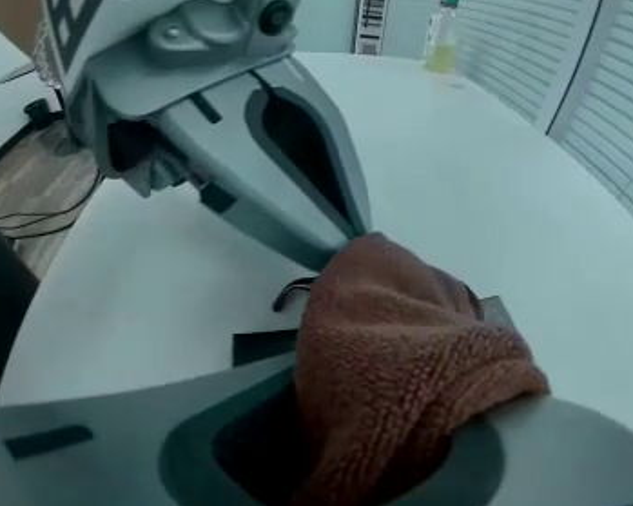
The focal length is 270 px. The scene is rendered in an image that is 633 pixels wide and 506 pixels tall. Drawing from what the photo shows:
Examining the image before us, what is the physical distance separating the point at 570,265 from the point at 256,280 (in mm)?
248

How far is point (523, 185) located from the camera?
0.797ft

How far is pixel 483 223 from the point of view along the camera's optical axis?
0.673ft

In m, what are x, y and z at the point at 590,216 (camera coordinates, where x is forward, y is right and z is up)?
(0.214, 0.297, 0.032)

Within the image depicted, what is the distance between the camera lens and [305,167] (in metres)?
0.139

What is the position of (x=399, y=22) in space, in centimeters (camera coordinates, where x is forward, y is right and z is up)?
(87.2, 33.4, 95.5)

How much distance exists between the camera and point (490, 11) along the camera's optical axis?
0.418 m

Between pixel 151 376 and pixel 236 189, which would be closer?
pixel 236 189

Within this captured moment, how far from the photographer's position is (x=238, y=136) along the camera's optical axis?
0.100 metres

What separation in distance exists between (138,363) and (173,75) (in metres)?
0.144

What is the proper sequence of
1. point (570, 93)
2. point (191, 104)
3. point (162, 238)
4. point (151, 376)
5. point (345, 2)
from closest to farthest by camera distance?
point (191, 104), point (151, 376), point (162, 238), point (570, 93), point (345, 2)

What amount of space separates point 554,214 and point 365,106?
0.285 metres

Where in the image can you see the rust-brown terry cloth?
(394, 370)

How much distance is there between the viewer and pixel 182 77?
0.298 feet

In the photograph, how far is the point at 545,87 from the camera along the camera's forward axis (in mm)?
345

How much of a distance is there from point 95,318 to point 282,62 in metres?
0.188

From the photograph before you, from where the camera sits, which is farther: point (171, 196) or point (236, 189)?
point (171, 196)

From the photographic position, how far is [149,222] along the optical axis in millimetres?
201
